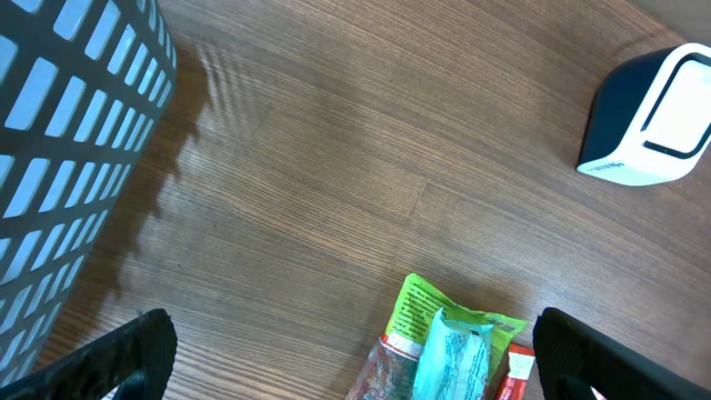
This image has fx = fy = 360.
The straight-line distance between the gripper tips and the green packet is twenty-five centimetres.
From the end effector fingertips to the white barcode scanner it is thirty-six centimetres.
